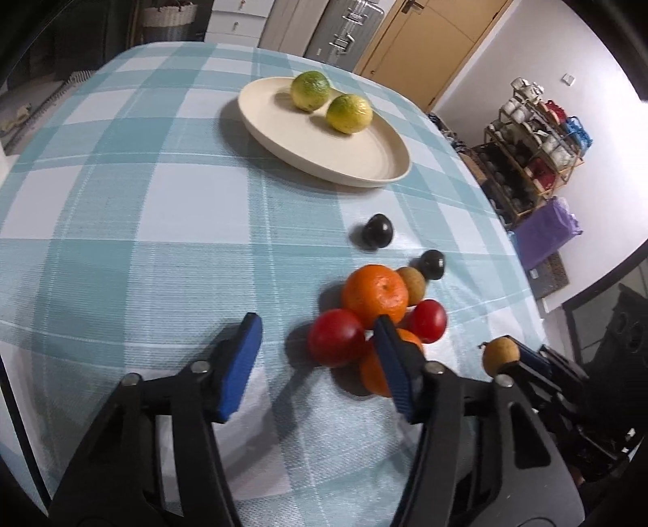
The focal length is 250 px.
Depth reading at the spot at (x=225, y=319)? Approx. 12.8 cm
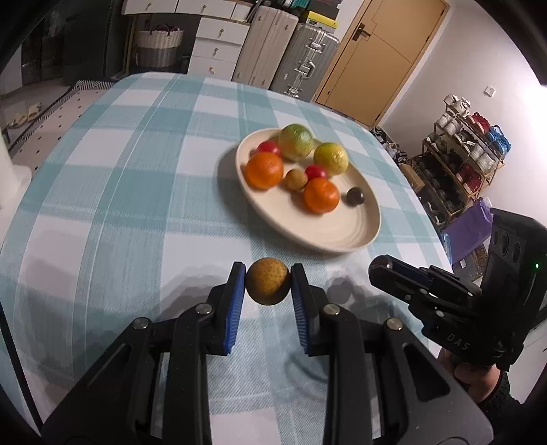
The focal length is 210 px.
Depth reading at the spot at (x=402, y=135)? Approx. 192.2 cm
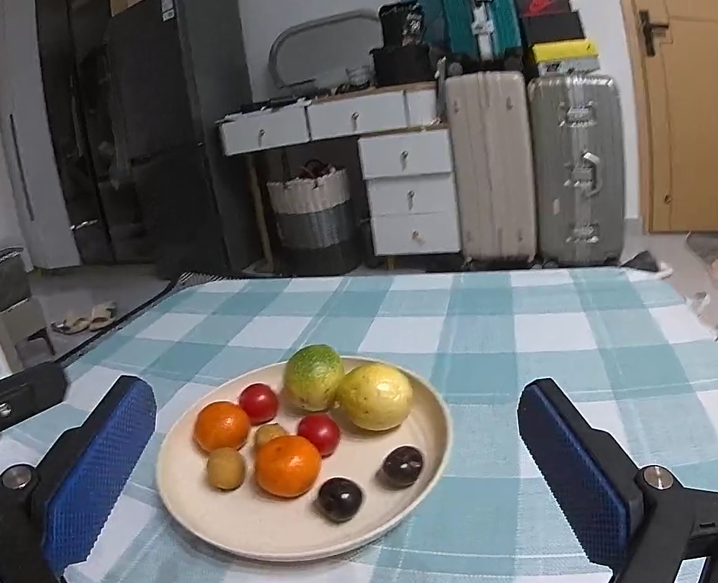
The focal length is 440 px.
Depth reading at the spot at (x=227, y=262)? Approx. 202.4 cm
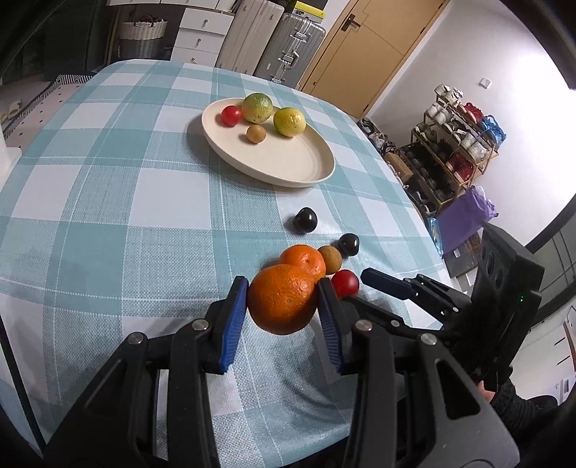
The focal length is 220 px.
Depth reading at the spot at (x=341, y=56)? Approx. 169.3 cm
